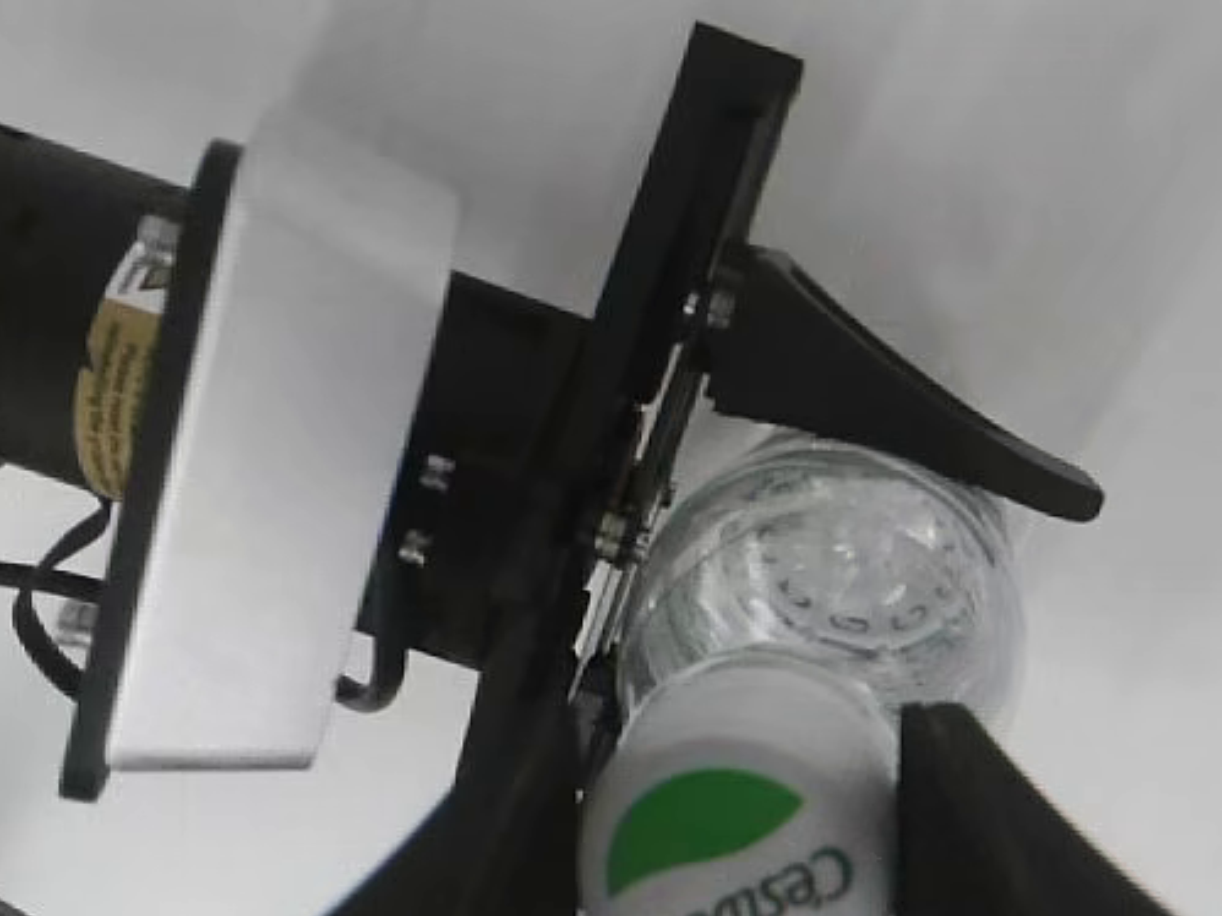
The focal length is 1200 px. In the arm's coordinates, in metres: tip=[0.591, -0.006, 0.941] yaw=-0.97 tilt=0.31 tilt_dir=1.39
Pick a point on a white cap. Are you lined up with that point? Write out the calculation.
White cap: at (738, 885)
Spot straight below the gripper: (743, 794)
Offset right in the image: about 0.002 m
Offset up in the image: about -0.002 m
Image right, in the arm's axes = (cos(yaw), sin(yaw)) = (cos(-0.97), sin(-0.97)) = (0.565, -0.825)
Image up, in the arm's axes = (-sin(yaw), cos(yaw)) = (0.825, 0.565)
Move = offset right * image right + offset up * image up = 0.002 * (0.565, -0.825) + (-0.002) * (0.825, 0.565) = (-0.001, -0.003) m
Goal = tip + move = (0.591, -0.006) + (-0.001, -0.003) = (0.590, -0.009) m
Length of the move = sqrt((-0.001)^2 + (-0.003)^2) = 0.003 m
Lined up (within 0.02 m)? 0.003 < 0.02, so yes
